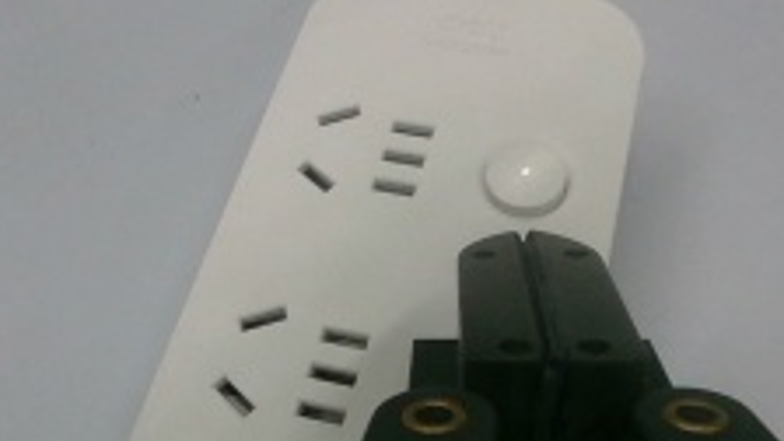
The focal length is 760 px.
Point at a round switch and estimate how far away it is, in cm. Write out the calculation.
Pixel: (526, 180)
Endpoints: (484, 180), (568, 180)
Span in pixels = 568 - 484 = 84 px
Physical span ≈ 1.5 cm
Depth = focal length · physical span / span in pixels = 760 · 1.5 / 84 = 13.6 cm
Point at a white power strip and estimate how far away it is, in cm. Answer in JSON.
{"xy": [411, 246], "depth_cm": 13.3}
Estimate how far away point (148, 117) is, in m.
0.187
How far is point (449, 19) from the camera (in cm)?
15.4
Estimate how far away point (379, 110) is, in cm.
14.6
